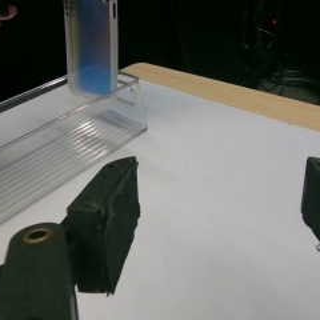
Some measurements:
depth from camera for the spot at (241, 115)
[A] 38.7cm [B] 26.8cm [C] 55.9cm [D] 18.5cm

A

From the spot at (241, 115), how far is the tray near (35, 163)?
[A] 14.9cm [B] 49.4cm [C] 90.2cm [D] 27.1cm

D

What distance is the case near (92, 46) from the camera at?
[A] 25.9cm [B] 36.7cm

B

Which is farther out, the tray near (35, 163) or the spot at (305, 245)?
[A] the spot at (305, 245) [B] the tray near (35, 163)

B

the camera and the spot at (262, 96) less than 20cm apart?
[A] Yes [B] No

B

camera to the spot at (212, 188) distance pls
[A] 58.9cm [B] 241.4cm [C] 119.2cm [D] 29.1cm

D

